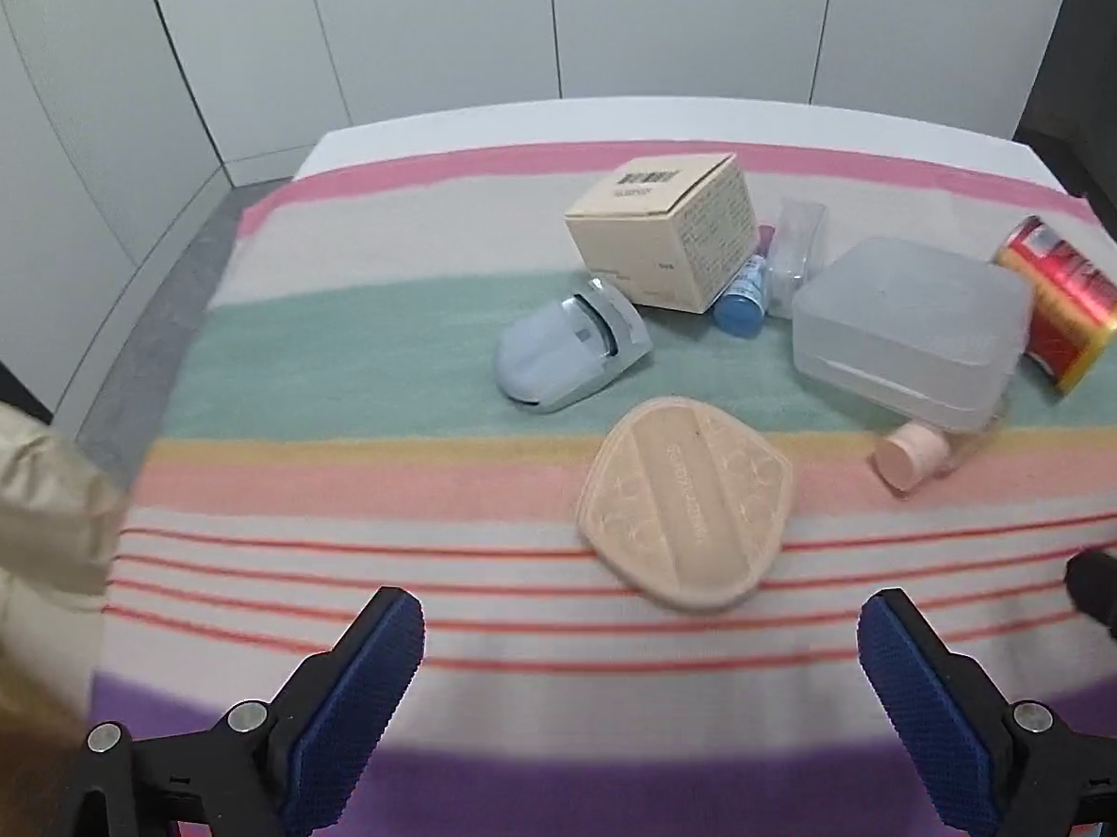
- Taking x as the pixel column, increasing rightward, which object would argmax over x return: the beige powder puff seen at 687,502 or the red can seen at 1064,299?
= the red can
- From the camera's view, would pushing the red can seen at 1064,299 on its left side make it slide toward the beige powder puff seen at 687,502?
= no
